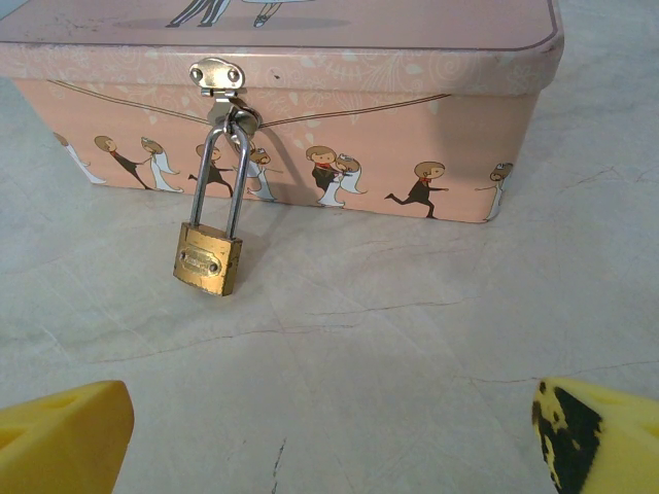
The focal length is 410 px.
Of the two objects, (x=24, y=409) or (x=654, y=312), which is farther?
(x=654, y=312)

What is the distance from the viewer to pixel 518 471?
132 millimetres

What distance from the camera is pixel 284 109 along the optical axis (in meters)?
0.17

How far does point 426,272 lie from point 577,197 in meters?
0.09

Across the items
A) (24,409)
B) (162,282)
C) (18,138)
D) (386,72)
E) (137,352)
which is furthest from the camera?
(18,138)

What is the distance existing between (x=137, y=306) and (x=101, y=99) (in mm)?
97

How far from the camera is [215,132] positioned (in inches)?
6.83

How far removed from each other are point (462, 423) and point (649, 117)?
21.3cm

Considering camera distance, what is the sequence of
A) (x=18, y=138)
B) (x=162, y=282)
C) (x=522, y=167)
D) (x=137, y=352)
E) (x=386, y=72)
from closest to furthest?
(x=386, y=72) < (x=137, y=352) < (x=162, y=282) < (x=522, y=167) < (x=18, y=138)

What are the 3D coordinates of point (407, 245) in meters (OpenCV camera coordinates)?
(0.039, -0.001, 0.192)

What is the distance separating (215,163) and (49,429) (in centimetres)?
15.2

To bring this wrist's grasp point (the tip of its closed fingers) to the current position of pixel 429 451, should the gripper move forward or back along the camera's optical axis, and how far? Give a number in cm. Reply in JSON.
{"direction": "forward", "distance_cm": 4.6}

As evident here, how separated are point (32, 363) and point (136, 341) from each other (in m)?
0.05

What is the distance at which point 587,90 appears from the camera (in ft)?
0.82

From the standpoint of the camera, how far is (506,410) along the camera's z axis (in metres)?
0.14

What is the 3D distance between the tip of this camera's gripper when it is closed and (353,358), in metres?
0.07

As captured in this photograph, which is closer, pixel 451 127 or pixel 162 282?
pixel 451 127

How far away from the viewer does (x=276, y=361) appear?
16.4cm

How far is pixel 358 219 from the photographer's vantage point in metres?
0.20

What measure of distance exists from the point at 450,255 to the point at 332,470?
0.340ft

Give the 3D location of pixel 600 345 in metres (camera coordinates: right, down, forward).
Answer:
(0.106, 0.037, 0.154)

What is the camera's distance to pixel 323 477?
137 mm

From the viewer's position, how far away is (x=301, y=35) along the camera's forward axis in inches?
5.93

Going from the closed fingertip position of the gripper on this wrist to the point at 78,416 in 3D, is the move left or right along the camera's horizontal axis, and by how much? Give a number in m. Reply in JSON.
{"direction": "left", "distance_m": 0.048}

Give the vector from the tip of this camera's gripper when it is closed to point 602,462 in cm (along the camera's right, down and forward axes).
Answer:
(4.8, 0.3, -2.1)

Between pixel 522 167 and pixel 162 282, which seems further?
pixel 522 167

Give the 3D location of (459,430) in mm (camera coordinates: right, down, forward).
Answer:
(48, 64, 141)
